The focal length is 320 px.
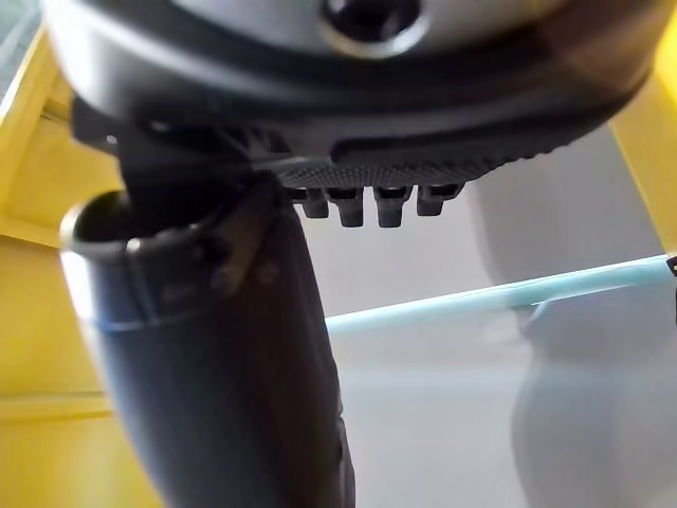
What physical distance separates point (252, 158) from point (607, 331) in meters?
0.242

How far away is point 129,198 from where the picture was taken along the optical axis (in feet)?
0.214

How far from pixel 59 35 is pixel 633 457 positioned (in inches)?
10.43

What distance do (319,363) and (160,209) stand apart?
5.3cm

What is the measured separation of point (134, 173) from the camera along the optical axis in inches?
2.55

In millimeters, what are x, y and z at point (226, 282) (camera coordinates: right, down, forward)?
(-24, 4, 65)

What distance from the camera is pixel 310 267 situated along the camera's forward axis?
85mm

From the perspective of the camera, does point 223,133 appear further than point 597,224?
No

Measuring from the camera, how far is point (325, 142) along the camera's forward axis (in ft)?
0.219

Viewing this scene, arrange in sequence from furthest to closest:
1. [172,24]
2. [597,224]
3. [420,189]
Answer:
[597,224]
[420,189]
[172,24]

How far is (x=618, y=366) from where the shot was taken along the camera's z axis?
0.554 feet

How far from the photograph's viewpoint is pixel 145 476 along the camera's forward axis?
0.665ft

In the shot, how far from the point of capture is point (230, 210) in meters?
0.065

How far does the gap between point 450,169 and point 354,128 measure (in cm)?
2.9

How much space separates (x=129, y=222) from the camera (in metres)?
0.062

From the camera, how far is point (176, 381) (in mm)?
64

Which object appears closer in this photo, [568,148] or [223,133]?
[223,133]

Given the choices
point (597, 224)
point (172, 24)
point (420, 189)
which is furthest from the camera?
point (597, 224)

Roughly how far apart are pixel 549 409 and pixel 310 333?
0.565 ft

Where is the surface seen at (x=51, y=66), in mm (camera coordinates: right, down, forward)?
(-170, -116, 180)

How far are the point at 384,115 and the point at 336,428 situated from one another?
8.3 cm

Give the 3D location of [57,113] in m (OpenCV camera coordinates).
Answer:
(-0.171, -0.091, 0.187)
